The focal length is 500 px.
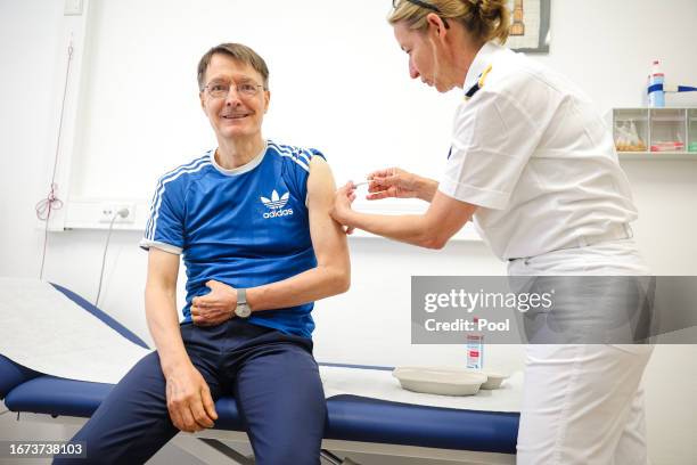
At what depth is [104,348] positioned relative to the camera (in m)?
1.85

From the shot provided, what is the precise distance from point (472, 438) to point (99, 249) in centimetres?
193

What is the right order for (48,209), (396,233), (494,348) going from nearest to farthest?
(396,233) < (494,348) < (48,209)

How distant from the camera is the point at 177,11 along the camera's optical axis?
2.39 metres

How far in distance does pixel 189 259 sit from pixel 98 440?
0.50 meters

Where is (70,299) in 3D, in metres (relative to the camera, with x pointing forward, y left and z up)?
(2.11, 1.18, -0.28)

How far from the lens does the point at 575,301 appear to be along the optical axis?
36.2 inches

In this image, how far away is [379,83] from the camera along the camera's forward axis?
220 cm

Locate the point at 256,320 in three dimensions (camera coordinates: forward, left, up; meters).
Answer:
(1.26, 0.23, -0.22)

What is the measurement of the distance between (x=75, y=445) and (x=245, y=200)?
67cm

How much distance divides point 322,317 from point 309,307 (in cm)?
80

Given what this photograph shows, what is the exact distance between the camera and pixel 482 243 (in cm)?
207

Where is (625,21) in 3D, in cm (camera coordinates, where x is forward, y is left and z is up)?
(208, -116, 88)

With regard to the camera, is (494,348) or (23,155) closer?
(494,348)

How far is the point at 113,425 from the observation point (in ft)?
3.38

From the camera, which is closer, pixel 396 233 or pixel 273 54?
pixel 396 233

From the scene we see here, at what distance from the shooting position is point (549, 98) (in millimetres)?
939

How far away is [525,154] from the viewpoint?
3.06ft

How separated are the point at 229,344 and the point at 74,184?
1660mm

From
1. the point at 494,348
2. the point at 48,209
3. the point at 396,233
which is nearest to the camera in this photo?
the point at 396,233

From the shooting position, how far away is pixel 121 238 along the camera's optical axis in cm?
233

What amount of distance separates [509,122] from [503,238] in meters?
0.25

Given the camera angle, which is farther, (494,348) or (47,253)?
(47,253)
